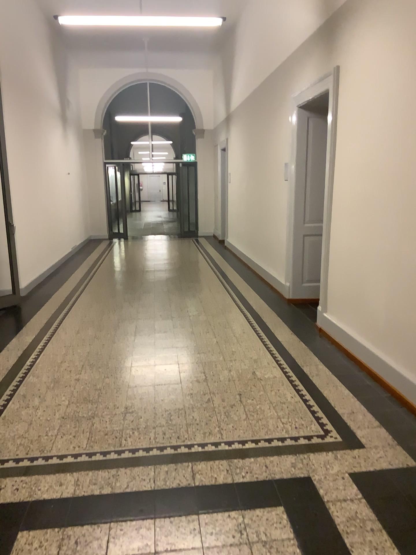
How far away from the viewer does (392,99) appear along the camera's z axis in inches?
126

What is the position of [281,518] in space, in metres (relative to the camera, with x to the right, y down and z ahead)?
(0.34, 1.12, 2.08)

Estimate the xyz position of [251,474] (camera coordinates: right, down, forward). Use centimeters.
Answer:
(23, 106, 239)

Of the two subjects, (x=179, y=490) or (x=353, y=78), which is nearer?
(x=179, y=490)

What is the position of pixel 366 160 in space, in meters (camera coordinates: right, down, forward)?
(1.26, -0.88, 3.64)

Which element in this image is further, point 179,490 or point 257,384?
point 257,384

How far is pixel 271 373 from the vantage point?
3639mm

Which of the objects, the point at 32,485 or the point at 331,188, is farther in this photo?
the point at 331,188

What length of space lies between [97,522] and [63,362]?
2006 mm

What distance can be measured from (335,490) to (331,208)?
2.77m

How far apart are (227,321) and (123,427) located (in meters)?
2.26

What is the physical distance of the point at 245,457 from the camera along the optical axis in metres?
2.54

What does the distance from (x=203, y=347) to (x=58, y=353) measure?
1.30 m

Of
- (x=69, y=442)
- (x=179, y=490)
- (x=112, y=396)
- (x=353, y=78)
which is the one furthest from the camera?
(x=353, y=78)

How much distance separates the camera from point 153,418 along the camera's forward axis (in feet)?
9.72

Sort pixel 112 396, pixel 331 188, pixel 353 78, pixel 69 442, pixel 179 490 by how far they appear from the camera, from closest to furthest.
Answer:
pixel 179 490 < pixel 69 442 < pixel 112 396 < pixel 353 78 < pixel 331 188

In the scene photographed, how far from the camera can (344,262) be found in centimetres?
416

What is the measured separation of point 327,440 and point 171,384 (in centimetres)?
126

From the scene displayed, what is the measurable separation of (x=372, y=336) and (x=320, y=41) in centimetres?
299

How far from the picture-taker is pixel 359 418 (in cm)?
292

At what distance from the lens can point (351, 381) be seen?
343cm

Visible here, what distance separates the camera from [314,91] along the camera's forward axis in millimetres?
4844

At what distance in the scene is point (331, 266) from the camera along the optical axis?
4.43 metres
